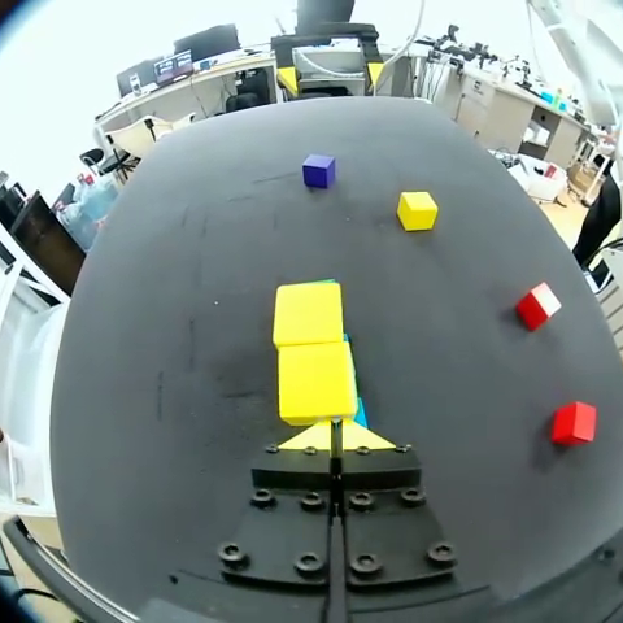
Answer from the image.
Considering the gripper fingers open to 7 cm, is the small yellow cube at (306, 308) narrow enough to fit between them?
A) Yes
B) No
A)
left or right: which way should the red cube at (537, 305) move to be centred horizontally in the shot?
A) left
B) right
A)
In this wrist-camera shot, is the small yellow cube at (306, 308) to the right or the left of the red cube at (537, 305)?
A) right
B) left
B)
relative to the camera, is the small yellow cube at (306, 308) farther or closer than the red cube at (537, 305)?
A) farther
B) closer
B)
When the purple cube at (318, 168) is moved over to the small yellow cube at (306, 308), does it end up farther from the camera or closer to it?
A) farther
B) closer
B)
Picture-wise, does getting the red cube at (537, 305) to the purple cube at (318, 168) require moving it down or up?
A) up
B) down
A)
To place the red cube at (537, 305) at the purple cube at (318, 168), which direction across the image would it travel, left or right?
A) left
B) right
A)
